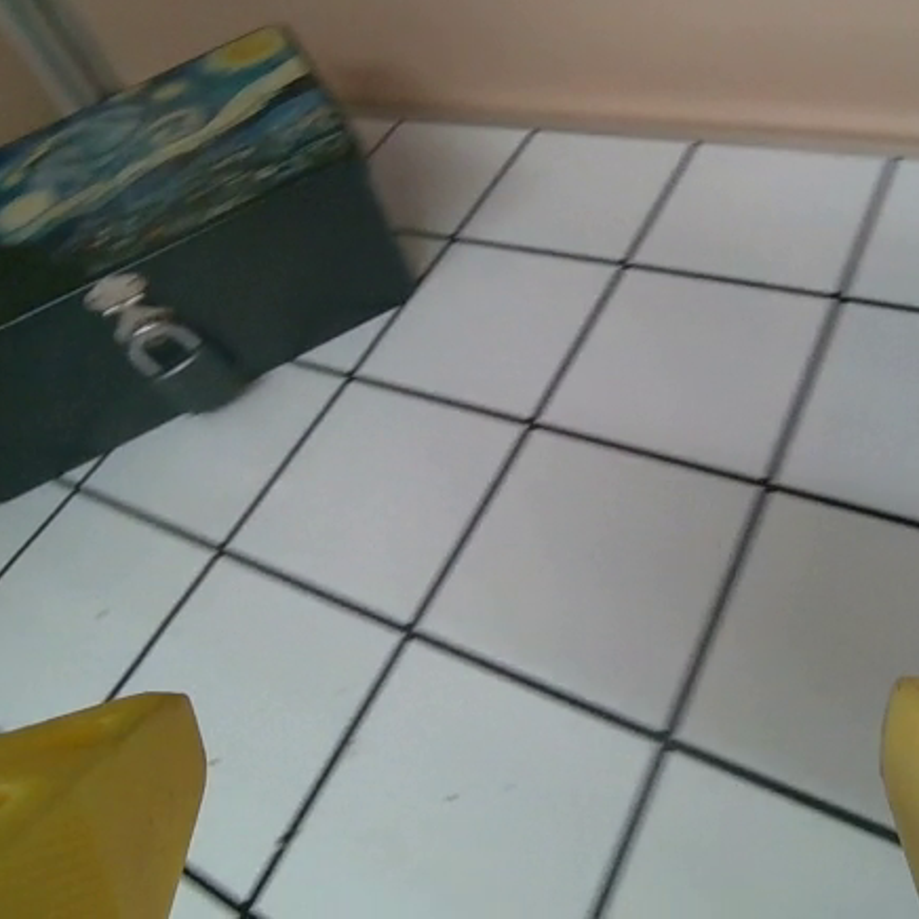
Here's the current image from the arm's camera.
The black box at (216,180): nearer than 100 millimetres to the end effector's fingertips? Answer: No
